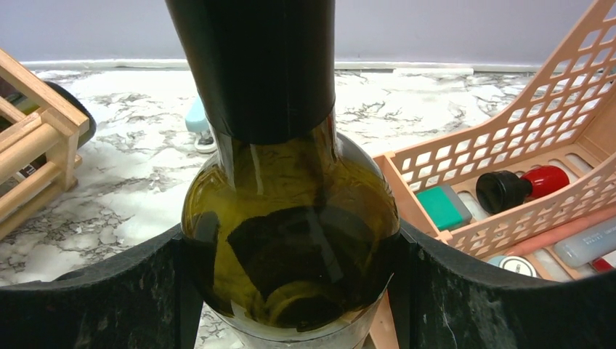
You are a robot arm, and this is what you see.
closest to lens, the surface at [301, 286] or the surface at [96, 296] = The surface at [96, 296].
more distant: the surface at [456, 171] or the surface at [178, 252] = The surface at [456, 171].
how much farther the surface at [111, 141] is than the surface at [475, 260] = 0.339 m.
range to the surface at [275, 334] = 0.092 m.
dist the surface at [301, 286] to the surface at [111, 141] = 0.439 m.
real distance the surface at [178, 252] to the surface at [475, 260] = 0.090 m.
